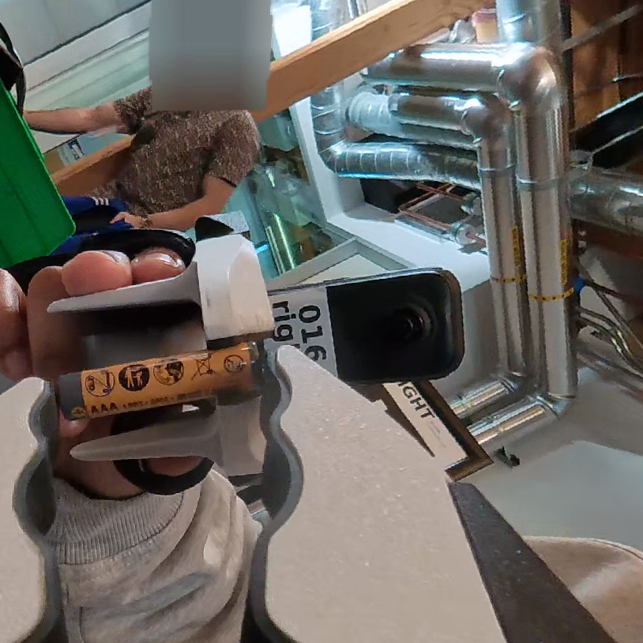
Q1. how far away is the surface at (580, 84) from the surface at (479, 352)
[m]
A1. approx 1.33 meters

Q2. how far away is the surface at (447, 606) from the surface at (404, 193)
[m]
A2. approx 4.66 meters

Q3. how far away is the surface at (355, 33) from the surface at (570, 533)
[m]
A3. approx 2.32 meters

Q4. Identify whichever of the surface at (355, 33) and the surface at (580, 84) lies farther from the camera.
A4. It's the surface at (580, 84).

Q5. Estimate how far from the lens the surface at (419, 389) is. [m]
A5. That's 1.05 meters.

